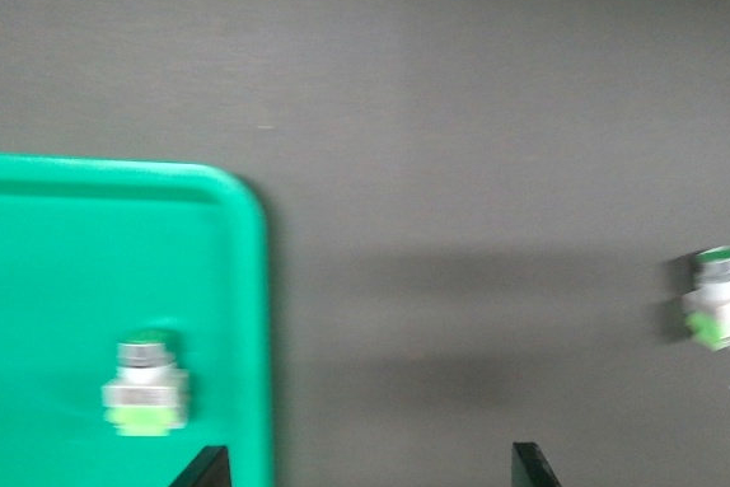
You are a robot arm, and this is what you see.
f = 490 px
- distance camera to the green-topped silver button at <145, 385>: 0.301 m.
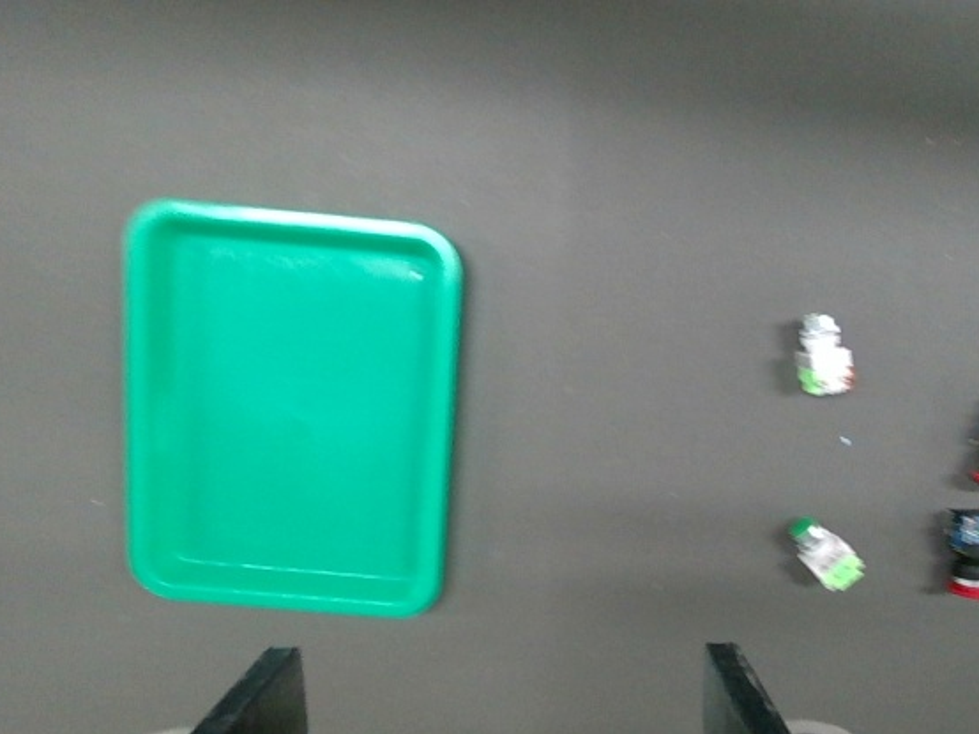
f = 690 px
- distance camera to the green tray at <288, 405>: 0.588 m.
